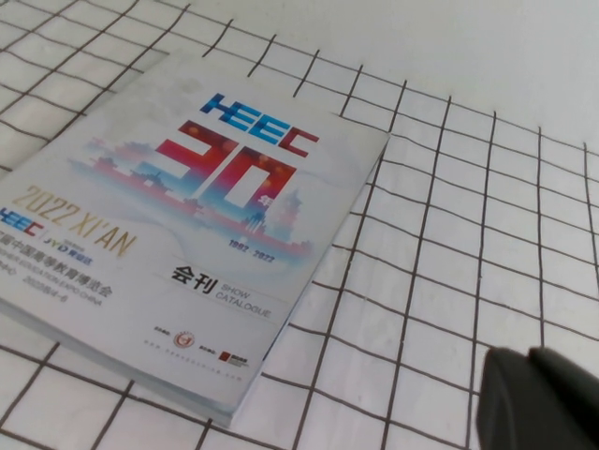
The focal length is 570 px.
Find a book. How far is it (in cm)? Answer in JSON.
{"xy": [179, 217], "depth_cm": 39.7}
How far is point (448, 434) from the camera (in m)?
0.336
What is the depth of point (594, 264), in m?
0.466
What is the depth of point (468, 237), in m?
0.456
